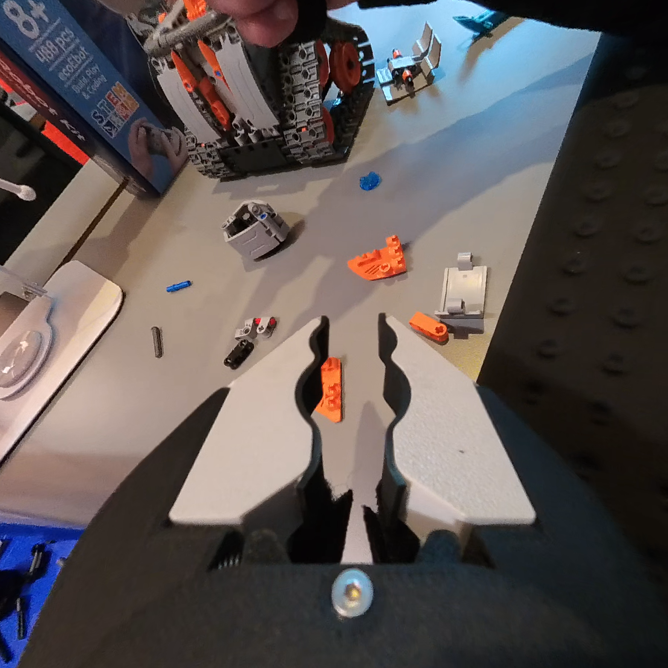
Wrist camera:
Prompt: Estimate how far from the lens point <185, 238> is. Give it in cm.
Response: Approximately 35.8 cm.

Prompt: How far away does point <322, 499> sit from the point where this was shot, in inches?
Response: That's 7.0 in.

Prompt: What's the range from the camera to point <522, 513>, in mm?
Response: About 59 mm.

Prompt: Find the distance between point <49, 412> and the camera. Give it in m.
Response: Around 0.321 m.

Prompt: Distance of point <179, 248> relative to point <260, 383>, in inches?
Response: My estimate is 12.0 in.

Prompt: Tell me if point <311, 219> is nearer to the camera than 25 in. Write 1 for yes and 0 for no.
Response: 1

